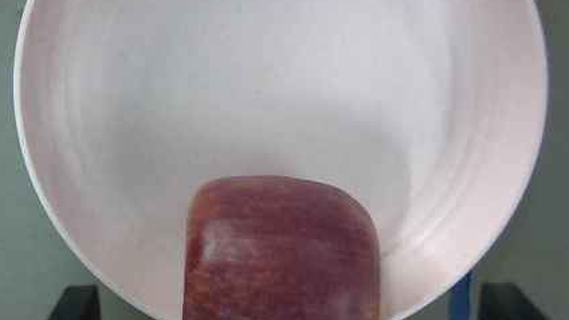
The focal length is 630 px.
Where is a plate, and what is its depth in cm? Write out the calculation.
Position in the image: (271, 2)
Edge pixels: (15, 80), (545, 77)
Size in pixels = √((545 - 15)² + (80 - 77)²) = 530 px
Actual size ≈ 19.2 cm
Depth = focal length · actual size / size in pixels = 630 · 19.2 / 530 = 22.8 cm
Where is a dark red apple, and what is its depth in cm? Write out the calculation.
Position in the image: (282, 253)
Edge pixels: (185, 281), (379, 281)
Size in pixels = 379 - 185 = 194 px
Actual size ≈ 6.3 cm
Depth = focal length · actual size / size in pixels = 630 · 6.3 / 194 = 20.5 cm
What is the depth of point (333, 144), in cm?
25.7
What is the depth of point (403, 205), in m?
0.26
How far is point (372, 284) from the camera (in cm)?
20.5
